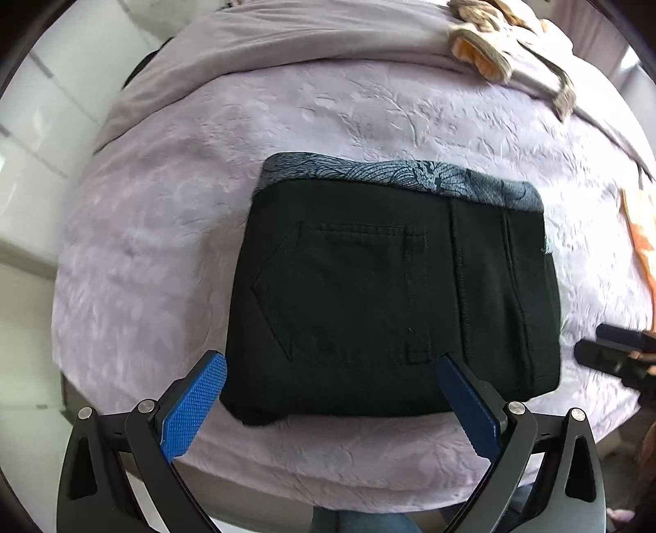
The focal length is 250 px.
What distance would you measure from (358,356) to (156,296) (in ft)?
0.804

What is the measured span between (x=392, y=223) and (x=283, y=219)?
0.258ft

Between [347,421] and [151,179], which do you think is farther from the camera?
[151,179]

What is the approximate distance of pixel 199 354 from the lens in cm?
22.5

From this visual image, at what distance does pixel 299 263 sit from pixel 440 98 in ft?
1.031

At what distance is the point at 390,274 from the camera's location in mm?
172

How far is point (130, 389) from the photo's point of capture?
0.221 meters

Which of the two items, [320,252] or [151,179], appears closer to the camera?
[320,252]

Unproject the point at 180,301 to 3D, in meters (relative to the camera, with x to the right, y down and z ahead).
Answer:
(-0.164, 0.027, 0.245)

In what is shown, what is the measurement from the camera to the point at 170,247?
265mm

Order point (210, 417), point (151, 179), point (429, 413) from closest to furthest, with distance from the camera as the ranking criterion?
point (429, 413) → point (210, 417) → point (151, 179)

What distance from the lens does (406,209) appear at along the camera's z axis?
0.589 feet

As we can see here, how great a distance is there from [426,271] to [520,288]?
87mm

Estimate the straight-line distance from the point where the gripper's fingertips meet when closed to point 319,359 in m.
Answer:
0.031

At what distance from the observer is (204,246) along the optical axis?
0.260m

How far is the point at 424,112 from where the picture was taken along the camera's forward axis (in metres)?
0.261

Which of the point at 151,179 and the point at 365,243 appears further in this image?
the point at 151,179

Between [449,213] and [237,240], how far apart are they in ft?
0.681

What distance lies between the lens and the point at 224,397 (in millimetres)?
162

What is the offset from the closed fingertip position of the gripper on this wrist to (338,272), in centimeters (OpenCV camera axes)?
(0.7, -3.9, 4.0)

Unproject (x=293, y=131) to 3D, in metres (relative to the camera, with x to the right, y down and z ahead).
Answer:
(-0.043, -0.183, 0.277)

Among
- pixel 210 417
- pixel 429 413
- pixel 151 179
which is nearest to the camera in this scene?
pixel 429 413

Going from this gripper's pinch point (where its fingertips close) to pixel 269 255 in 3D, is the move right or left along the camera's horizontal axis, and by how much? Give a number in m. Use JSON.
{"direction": "left", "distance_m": 0.040}

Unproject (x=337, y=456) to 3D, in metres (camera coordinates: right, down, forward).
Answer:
(0.008, 0.154, 0.178)

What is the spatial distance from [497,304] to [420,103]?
27.5cm

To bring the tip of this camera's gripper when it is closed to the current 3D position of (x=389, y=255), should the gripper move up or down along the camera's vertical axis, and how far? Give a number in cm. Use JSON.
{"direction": "up", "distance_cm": 5.1}

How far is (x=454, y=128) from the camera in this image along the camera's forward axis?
0.256 meters
